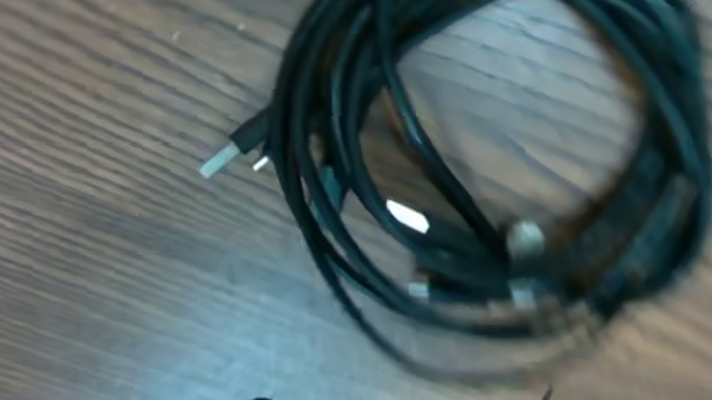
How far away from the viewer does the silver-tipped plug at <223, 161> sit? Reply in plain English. The estimated depth of the silver-tipped plug at <223, 161> from the camera is 18.5 centimeters.
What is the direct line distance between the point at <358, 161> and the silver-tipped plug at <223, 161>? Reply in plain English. Measured point to point, the point at <358, 161> and the silver-tipped plug at <223, 161> are 4.5 centimeters apart.
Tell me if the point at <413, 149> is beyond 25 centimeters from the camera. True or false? False.
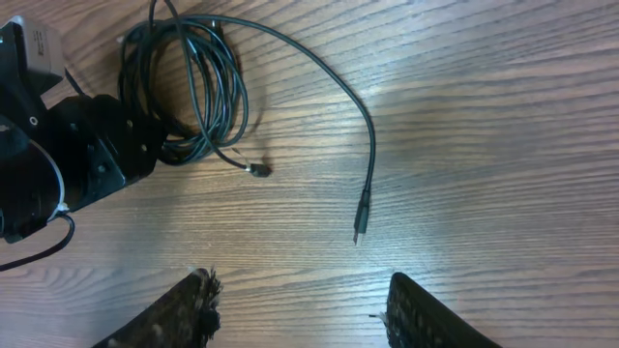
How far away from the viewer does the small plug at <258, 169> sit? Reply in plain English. The estimated depth of the small plug at <258, 169> from the camera is 29.4 centimeters.
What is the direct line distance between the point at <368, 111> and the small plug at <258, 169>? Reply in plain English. Measured point to point, the point at <368, 111> and the small plug at <258, 169> are 11.3 centimeters apart.
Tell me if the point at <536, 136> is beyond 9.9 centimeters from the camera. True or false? True.
